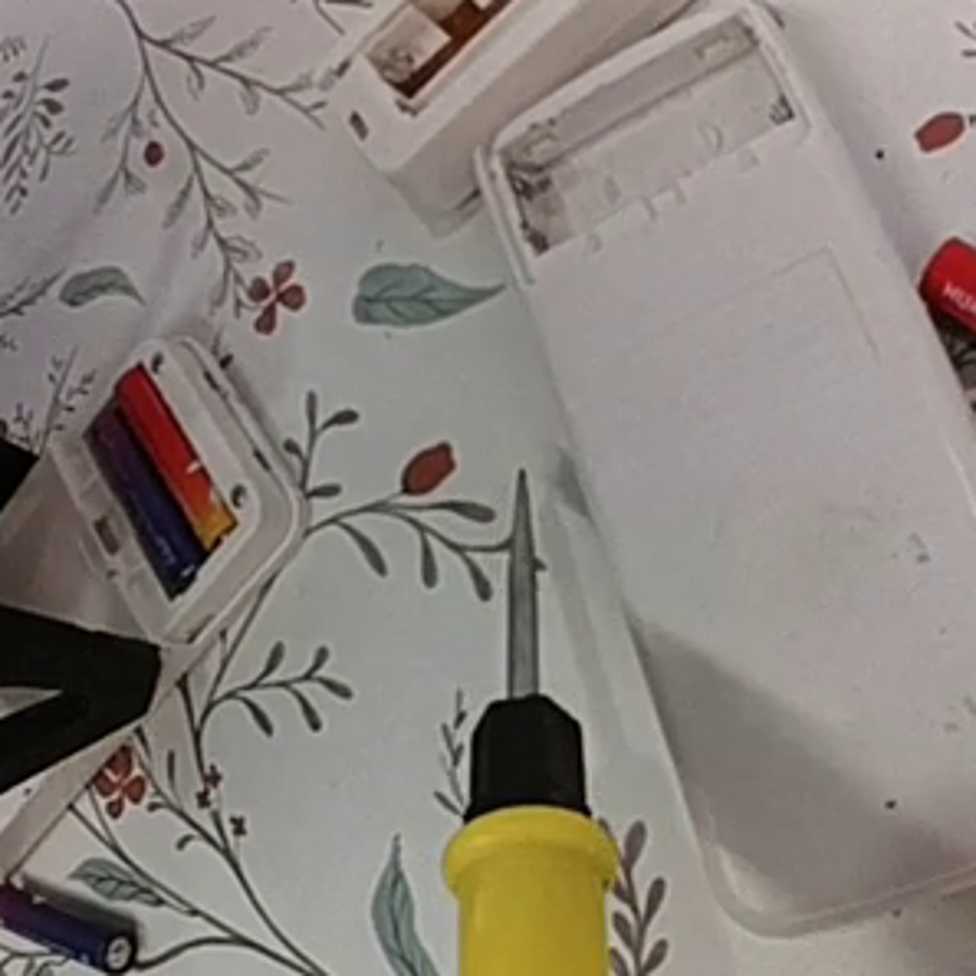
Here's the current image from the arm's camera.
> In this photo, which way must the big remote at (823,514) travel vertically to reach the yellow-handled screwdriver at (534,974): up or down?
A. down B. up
A. down
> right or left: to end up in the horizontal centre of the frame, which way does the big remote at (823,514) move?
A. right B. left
B. left
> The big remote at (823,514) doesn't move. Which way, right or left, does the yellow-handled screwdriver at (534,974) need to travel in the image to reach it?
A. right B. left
A. right
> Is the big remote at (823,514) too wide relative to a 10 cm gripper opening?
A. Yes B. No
B. No
